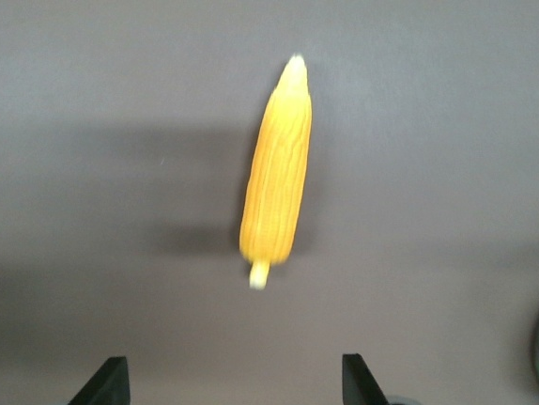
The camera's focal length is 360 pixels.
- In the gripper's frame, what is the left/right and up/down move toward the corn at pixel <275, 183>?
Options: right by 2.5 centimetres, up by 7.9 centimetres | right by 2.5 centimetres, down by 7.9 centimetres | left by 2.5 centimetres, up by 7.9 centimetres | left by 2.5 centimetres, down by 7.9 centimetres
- right by 2.5 centimetres, up by 7.9 centimetres
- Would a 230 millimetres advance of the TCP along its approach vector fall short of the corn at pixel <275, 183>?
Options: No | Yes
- No
